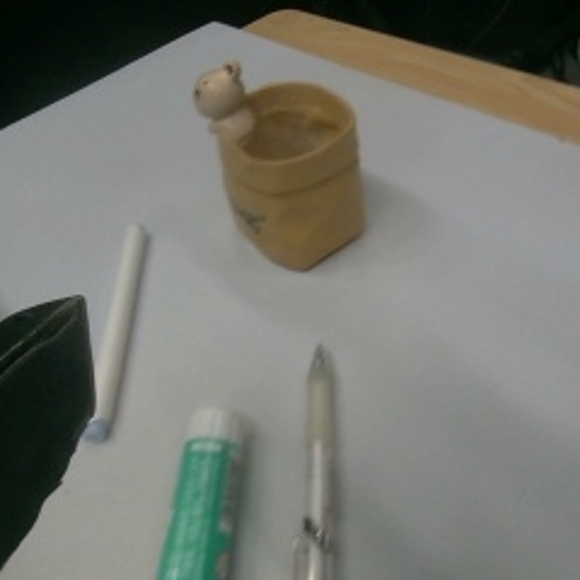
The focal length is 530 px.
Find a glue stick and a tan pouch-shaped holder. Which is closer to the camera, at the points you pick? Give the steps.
Glue stick: at (201, 513), depth ≈ 19.5 cm
Tan pouch-shaped holder: at (296, 182), depth ≈ 25.4 cm
Comparison: 19.5 < 25.4
Closer to the camera: glue stick
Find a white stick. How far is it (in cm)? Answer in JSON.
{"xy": [117, 327], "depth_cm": 28.4}
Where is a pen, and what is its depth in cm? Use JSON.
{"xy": [320, 445], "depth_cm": 22.9}
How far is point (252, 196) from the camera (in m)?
0.27
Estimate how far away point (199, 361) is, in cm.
27.2
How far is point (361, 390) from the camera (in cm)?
24.6
